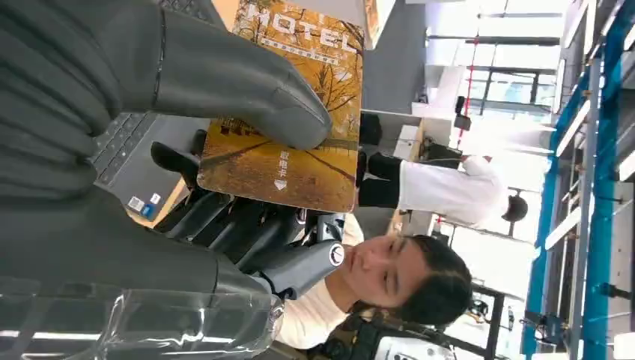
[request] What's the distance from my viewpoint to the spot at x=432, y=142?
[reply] Maybe 2.95 m.
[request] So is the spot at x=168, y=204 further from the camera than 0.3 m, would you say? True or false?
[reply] true
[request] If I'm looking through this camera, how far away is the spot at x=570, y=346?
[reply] 3.29 m or so.
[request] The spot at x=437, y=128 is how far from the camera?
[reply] Close to 2.87 m.
